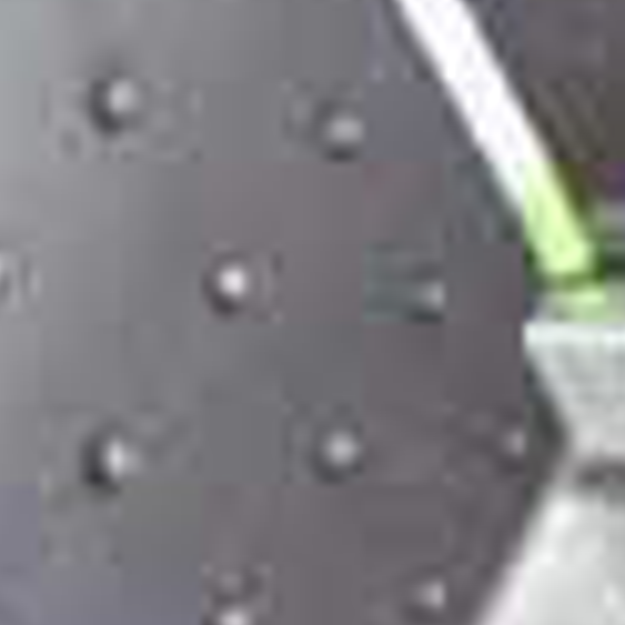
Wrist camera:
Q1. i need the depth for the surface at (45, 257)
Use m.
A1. 0.128 m

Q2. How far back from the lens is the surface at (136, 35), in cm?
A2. 13.5 cm

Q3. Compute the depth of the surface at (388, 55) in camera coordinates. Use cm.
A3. 15.7 cm

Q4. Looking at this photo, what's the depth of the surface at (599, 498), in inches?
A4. 6.5 in

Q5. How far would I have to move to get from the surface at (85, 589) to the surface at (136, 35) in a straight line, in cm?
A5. 5.4 cm

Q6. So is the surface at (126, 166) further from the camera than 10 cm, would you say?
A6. yes

